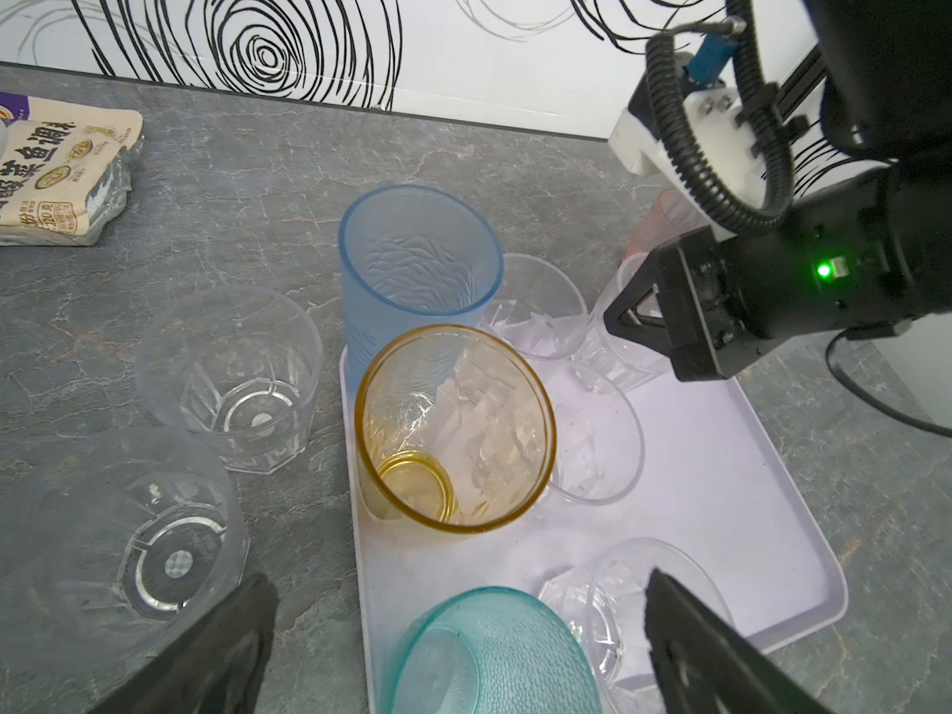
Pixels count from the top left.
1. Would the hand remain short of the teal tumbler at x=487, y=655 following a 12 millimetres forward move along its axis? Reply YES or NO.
YES
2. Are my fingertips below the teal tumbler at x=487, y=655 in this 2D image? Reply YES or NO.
NO
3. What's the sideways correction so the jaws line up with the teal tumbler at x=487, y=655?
Right: 10 millimetres
